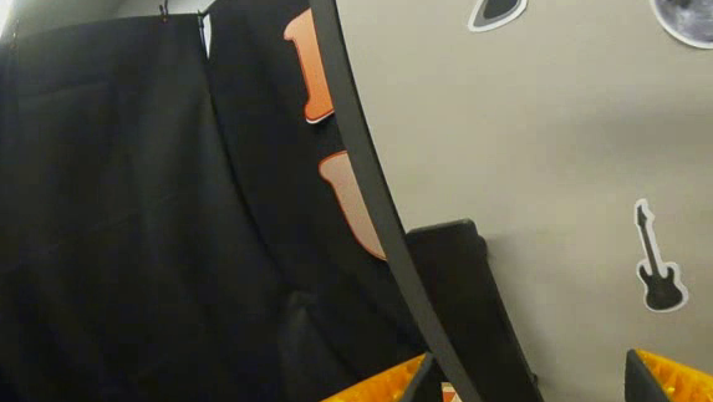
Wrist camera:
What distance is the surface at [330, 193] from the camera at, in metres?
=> 0.901
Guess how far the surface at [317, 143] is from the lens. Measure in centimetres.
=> 88.6
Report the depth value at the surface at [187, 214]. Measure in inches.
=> 38.8
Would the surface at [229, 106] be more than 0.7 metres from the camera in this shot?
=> yes
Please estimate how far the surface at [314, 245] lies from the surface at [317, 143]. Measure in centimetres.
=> 27.2
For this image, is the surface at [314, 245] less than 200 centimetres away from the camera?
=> yes
